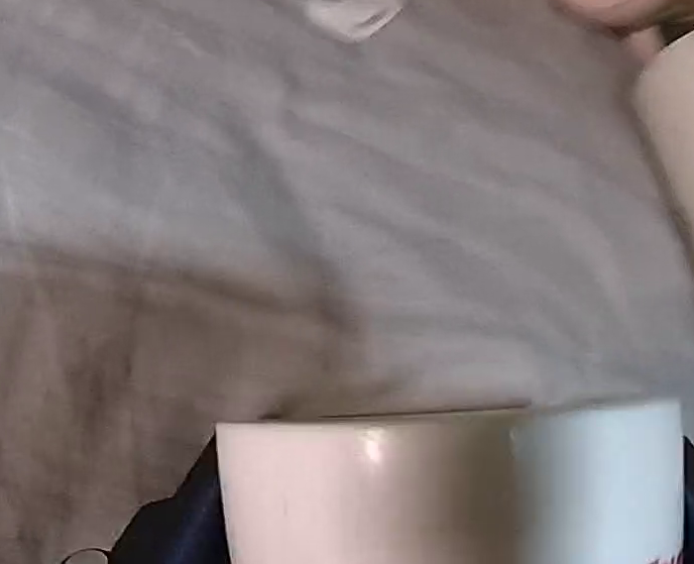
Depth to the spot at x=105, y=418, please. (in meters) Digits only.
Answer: 0.114
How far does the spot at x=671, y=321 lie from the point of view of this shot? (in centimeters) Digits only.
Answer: 19.4
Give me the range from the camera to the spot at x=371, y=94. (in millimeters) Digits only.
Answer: 175
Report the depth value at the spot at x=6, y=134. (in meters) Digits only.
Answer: 0.122
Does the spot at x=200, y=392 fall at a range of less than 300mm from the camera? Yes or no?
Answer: yes
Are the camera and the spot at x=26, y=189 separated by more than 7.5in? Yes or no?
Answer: no
